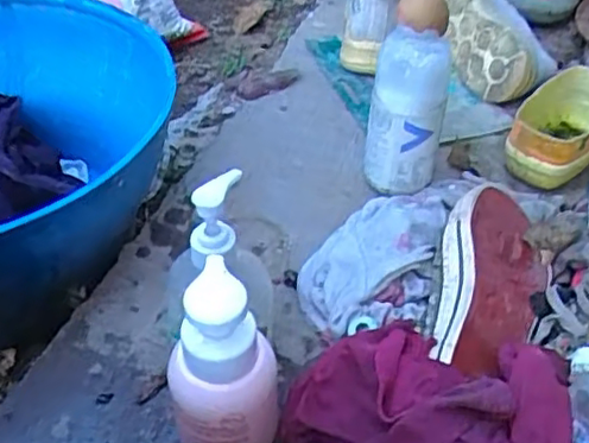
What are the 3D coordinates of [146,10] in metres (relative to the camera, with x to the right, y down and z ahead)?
(-0.189, -0.271, 0.941)

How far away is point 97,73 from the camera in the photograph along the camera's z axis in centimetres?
77.1

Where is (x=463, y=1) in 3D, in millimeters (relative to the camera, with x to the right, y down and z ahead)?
(205, -266, 885)

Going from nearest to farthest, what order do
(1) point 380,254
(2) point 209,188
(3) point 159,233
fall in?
1. (2) point 209,188
2. (1) point 380,254
3. (3) point 159,233

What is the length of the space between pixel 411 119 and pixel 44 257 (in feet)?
1.07

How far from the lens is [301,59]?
91.2cm

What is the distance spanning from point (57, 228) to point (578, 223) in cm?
42.5

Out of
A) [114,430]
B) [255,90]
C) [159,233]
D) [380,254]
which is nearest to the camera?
[114,430]

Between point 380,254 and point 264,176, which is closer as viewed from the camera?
point 380,254

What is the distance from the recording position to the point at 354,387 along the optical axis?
0.50 metres

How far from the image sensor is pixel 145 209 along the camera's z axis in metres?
0.79

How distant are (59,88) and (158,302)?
320 millimetres

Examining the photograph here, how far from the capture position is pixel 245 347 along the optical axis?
42.7 cm

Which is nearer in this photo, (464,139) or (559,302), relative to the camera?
(559,302)

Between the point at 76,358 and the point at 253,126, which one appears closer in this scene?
the point at 76,358

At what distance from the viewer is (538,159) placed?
69.6cm

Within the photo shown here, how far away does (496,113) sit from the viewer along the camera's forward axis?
31.47 inches

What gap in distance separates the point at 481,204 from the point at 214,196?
10.35 inches

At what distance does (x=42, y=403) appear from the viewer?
539mm

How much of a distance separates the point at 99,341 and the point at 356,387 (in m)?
0.21

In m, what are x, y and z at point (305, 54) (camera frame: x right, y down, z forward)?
(0.014, -0.208, 0.912)

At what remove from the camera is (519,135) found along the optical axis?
2.298 feet

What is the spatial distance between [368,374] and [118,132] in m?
0.42
